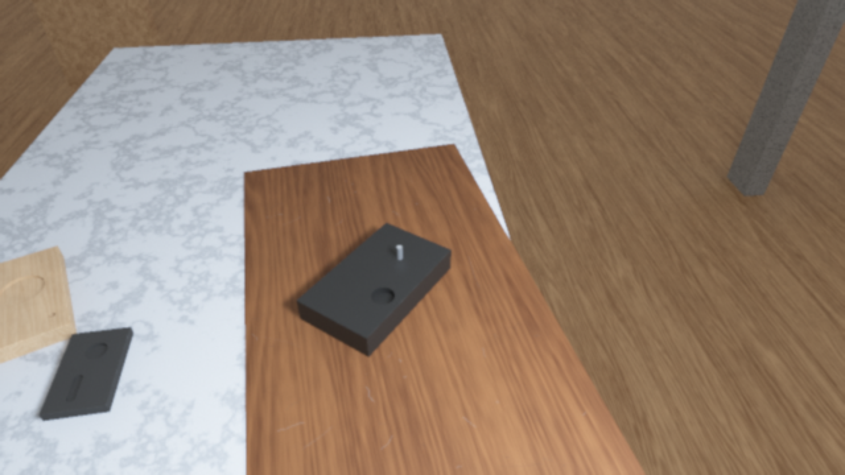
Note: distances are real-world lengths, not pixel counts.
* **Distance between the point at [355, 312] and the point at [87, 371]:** 247 mm
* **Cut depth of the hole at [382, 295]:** 7 mm
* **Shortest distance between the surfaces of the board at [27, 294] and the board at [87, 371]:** 5 mm
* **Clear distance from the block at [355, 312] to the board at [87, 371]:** 163 mm
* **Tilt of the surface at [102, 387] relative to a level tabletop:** 0°
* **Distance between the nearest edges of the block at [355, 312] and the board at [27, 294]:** 219 mm
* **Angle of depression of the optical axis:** 40°
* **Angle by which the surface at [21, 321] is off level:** 0°
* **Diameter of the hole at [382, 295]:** 24 mm
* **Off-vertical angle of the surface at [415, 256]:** 90°
